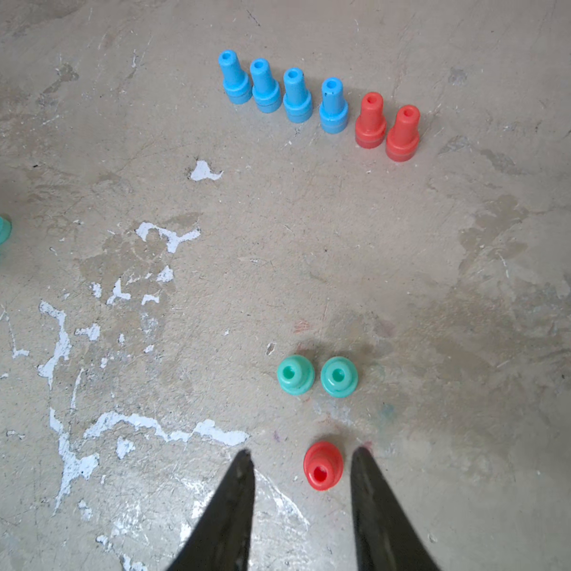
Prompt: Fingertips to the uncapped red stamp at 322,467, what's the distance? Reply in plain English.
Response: approx 10.8 centimeters

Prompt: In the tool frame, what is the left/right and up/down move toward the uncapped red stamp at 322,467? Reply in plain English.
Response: Go 1.2 centimeters right and 8.7 centimeters down.

